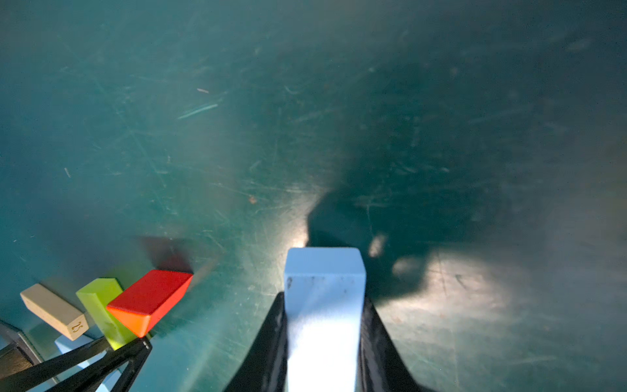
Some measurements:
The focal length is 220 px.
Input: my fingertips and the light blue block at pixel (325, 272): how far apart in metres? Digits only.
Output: 0.031
